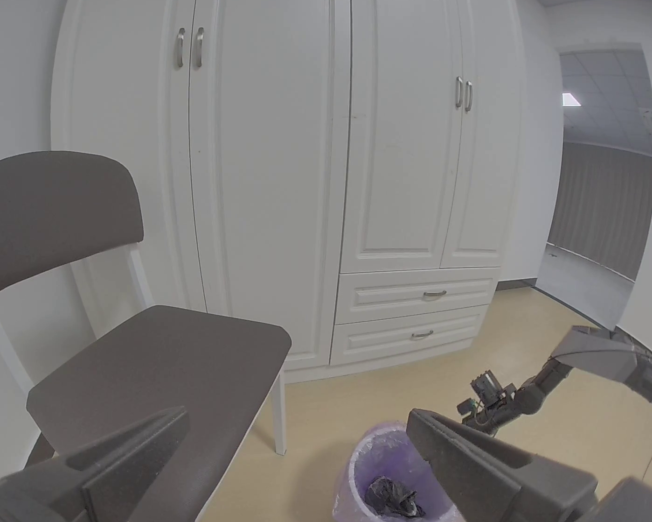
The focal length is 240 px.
Query: I want the one farther from the camera, the surface at 180,466 or the surface at 442,324.
Result: surface at 442,324
Query: I want the one farther from the camera, the surface at 440,309 or the surface at 276,323.
Result: surface at 440,309
Query: I want the one farther from the camera, the surface at 467,151 or the surface at 464,260.
Result: surface at 464,260
